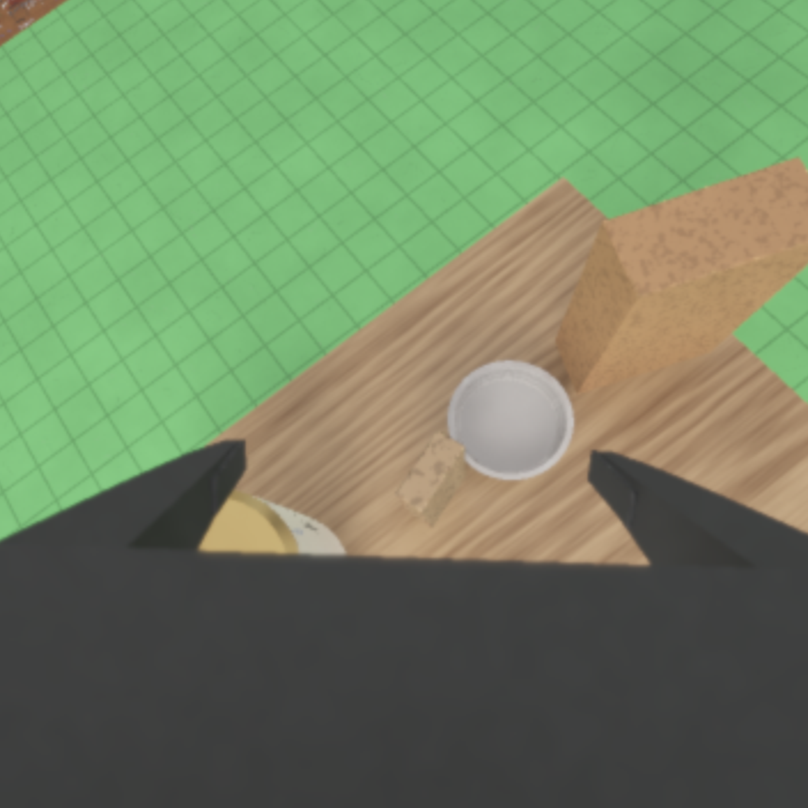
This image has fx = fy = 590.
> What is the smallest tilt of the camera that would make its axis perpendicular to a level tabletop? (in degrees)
17 deg
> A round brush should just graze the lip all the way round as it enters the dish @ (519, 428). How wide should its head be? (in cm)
6 centimeters
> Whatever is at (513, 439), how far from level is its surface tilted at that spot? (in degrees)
0 deg
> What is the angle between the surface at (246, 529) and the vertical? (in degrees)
90 deg
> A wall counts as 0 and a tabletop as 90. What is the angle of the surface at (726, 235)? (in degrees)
90 deg
